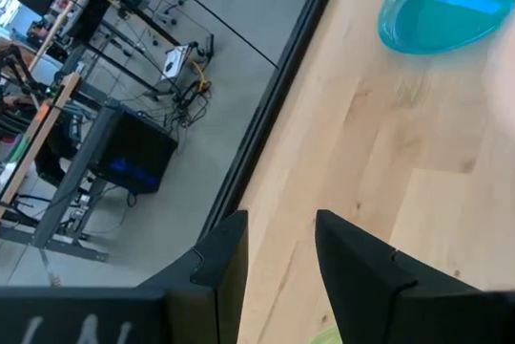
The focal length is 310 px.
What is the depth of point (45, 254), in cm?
359.4
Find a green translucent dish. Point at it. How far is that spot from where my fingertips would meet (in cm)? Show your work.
Where the fingertips would meet: pixel (282, 229), depth ≈ 11.0 cm
Green translucent dish: pixel (425, 27), depth ≈ 34.0 cm
Forward = object depth - fingertip depth = 34.0 - 11.0 = 23.0 cm
Right of the fingertips ≈ 18.1 cm
Down from the fingertips ≈ -18.4 cm
Total distance = √(forward² + right² + down²) = √(23.0² + 18.1² + (-18.4)²) = 34.6 cm
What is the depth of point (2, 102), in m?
2.43
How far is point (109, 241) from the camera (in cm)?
267.7
